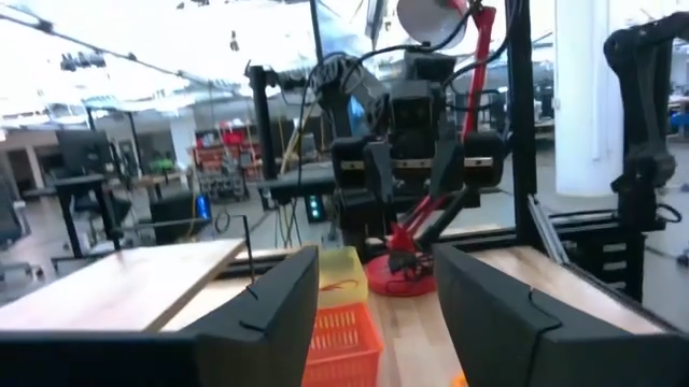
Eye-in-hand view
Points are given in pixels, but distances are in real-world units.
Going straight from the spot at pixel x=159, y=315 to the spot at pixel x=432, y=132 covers 0.322 m.
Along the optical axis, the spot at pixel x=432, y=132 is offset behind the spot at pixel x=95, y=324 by 0.108 m.
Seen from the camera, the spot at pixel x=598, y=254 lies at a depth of 0.716 m.
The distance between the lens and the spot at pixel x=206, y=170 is 4.623 m.
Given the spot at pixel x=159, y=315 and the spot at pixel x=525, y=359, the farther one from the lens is the spot at pixel x=159, y=315.
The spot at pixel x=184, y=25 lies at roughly 4.009 m from the camera.
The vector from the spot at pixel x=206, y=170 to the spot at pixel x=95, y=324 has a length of 4.672 m.
